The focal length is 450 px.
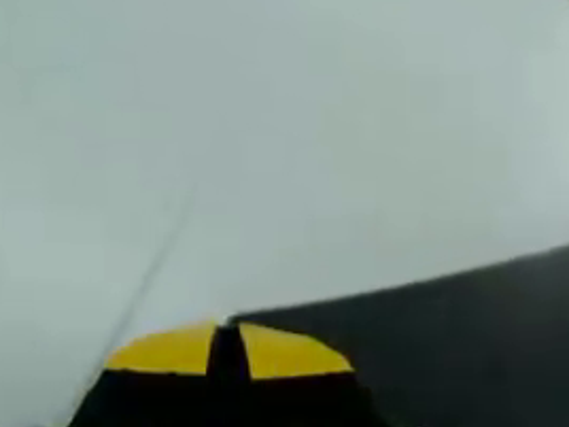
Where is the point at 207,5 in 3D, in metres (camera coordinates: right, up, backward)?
(-0.048, 0.132, -0.262)

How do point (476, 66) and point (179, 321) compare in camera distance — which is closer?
point (179, 321)

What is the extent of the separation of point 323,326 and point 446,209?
106 millimetres

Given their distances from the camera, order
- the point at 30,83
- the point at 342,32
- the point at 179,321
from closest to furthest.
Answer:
the point at 179,321
the point at 30,83
the point at 342,32

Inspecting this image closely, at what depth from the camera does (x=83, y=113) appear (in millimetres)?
183

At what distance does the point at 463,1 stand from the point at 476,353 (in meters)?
0.417

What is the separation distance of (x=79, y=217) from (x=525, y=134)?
319 millimetres

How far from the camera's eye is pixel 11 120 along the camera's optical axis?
16.6cm

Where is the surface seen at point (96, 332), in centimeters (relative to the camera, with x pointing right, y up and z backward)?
(-6.1, -4.2, -13.8)

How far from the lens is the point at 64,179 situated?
0.163 metres

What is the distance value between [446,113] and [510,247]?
4.08 inches

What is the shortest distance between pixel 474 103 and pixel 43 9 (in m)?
0.301

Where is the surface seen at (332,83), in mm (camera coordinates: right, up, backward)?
(29, 76, -259)

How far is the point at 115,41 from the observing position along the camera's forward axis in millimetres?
215

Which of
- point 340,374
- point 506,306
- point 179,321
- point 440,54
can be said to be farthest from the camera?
point 440,54

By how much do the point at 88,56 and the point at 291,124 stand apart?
0.363 feet

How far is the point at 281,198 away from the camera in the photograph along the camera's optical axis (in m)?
0.198

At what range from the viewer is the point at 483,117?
0.305 metres

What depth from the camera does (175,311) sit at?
0.153 metres

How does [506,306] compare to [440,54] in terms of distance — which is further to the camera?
[440,54]

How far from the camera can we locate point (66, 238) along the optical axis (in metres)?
0.151

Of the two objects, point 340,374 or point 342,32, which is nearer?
point 340,374

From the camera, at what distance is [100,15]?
0.222 meters
